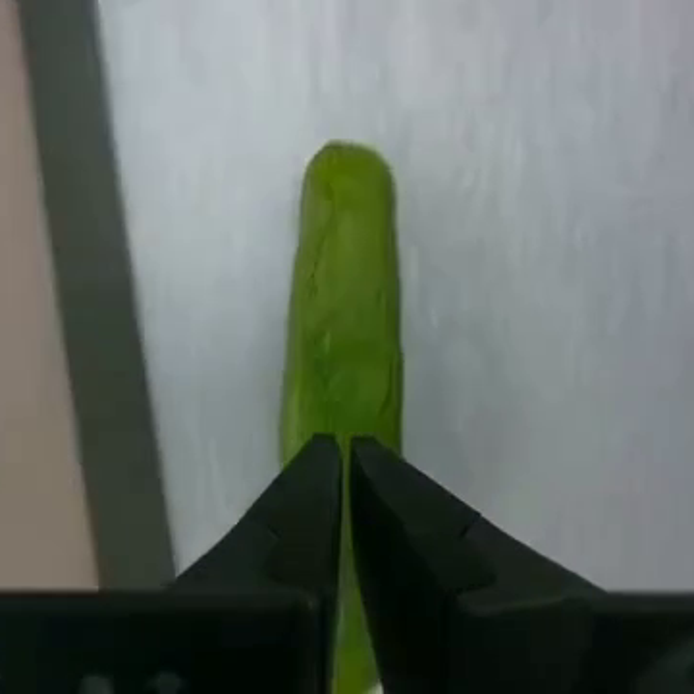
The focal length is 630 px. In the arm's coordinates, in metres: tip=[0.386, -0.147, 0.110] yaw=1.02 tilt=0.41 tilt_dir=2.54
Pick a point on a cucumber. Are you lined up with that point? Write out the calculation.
Cucumber: pixel (346, 353)
Where the gripper would land: (314, 429)
Error right in the picture ≈ 0.006 m
Error up in the picture ≈ 0.023 m
Picture right, in the arm's axes = (cos(yaw), sin(yaw)) = (cos(1.02), sin(1.02)) = (0.523, 0.852)
Picture up, in the arm's axes = (-sin(yaw), cos(yaw)) = (-0.852, 0.523)
Move = error right × picture right + error up × picture up = 0.006 × (0.523, 0.852) + 0.023 × (-0.852, 0.523) = (-0.016, 0.017) m
Goal = tip + move = (0.386, -0.147) + (-0.016, 0.017) = (0.370, -0.130) m
Distance to move = √((-0.016)² + 0.017²) = 0.023 m
Lined up (within 0.02 m)? 0.023 ≥ 0.02, so no
